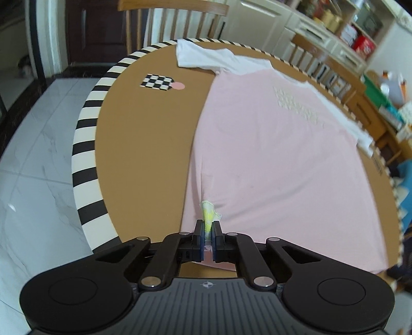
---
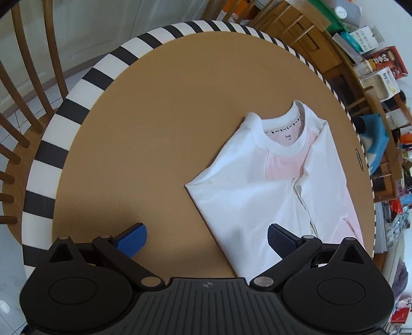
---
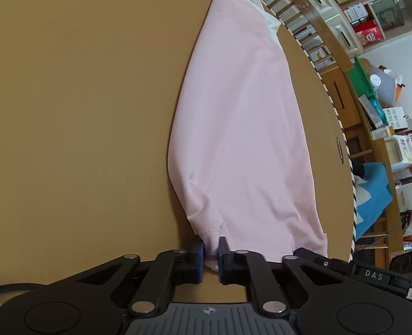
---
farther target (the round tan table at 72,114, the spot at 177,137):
The spot at 177,137
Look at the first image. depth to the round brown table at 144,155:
22.7 centimetres
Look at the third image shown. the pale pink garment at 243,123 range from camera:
21.0 centimetres
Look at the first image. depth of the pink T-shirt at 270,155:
28.8 centimetres
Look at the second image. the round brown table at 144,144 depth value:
16.5 centimetres
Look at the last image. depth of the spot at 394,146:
68.9 centimetres
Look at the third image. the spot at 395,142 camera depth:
68.7 centimetres
